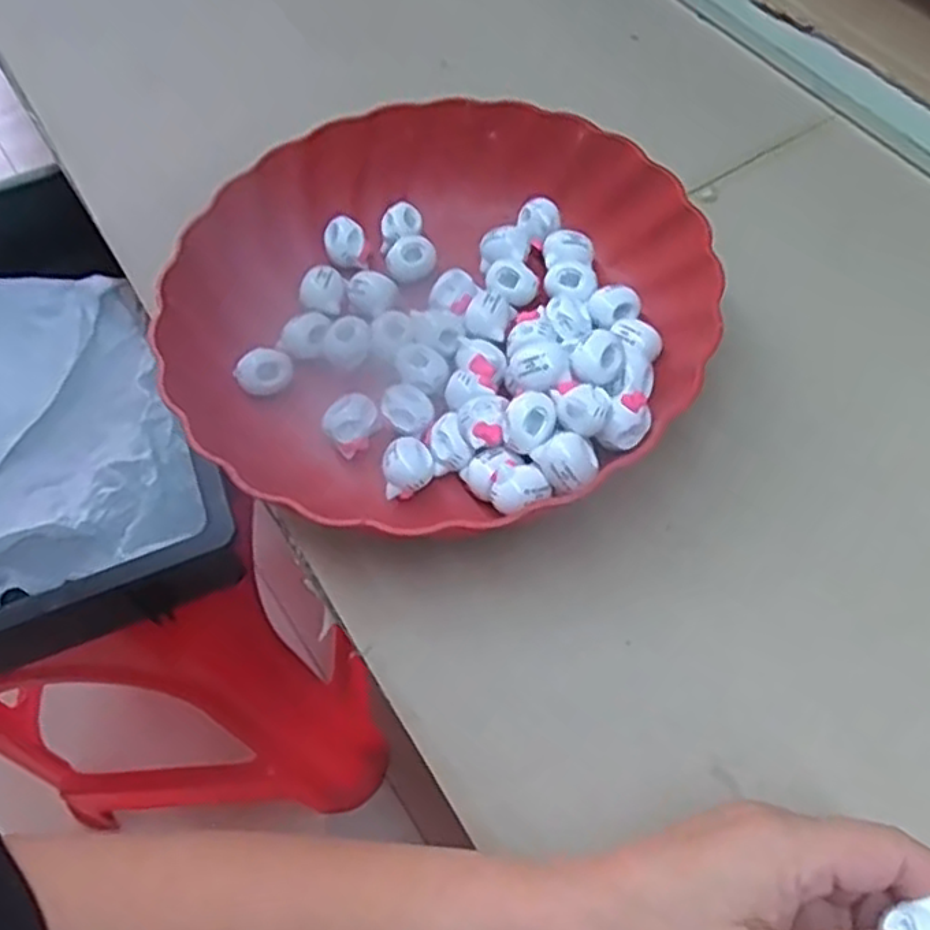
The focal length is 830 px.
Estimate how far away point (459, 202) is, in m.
0.362
